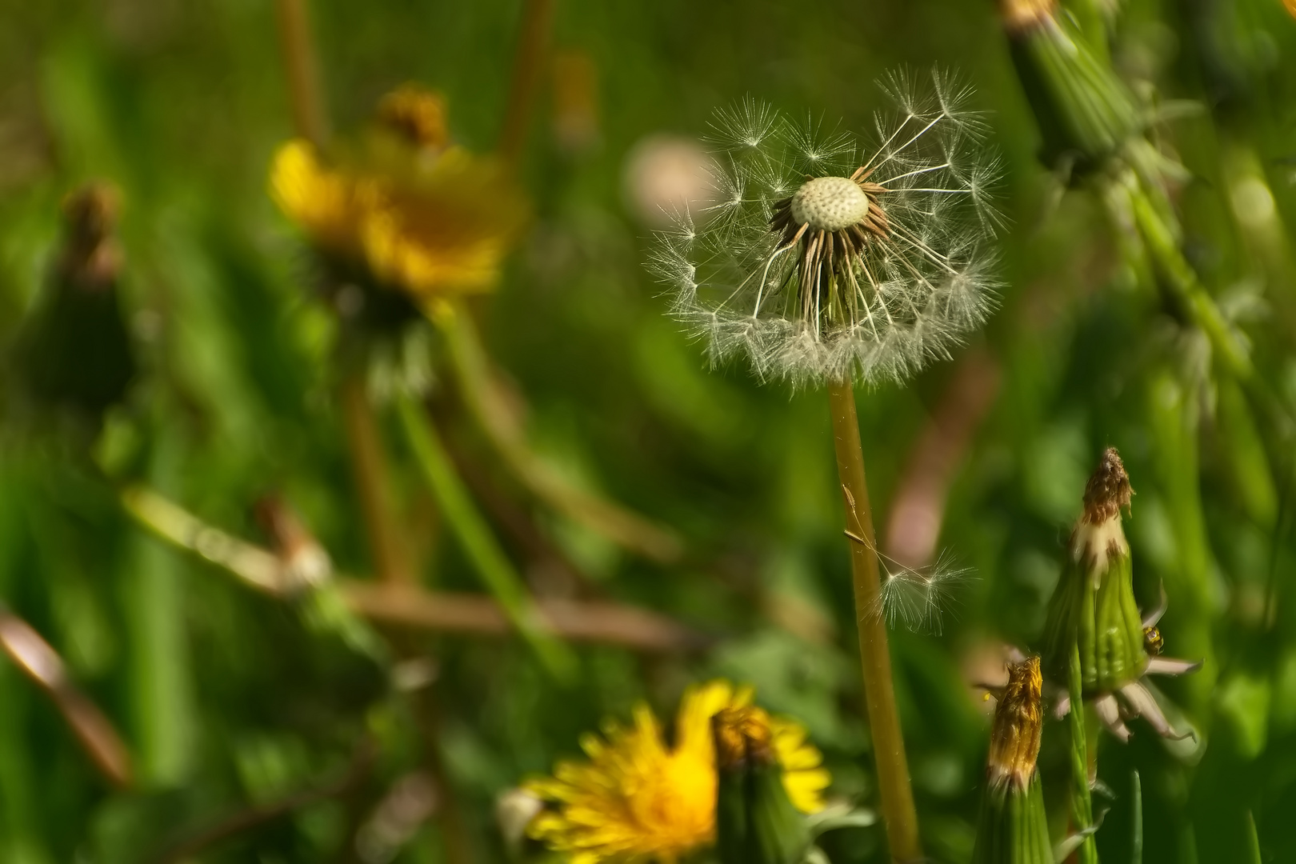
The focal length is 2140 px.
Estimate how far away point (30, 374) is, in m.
0.36
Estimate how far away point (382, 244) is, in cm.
35.3
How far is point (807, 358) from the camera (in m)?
0.25
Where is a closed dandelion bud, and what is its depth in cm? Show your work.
Position in the image: (1106, 613)
Edges: (1103, 455), (1122, 738)
Span in pixels = sqrt((1122 - 1103)^2 + (738 - 455)^2) = 284 px
Physical span ≈ 3.4 cm
Depth = focal length * physical span / span in pixels = 2140 * 3.4 / 284 = 25.6 cm
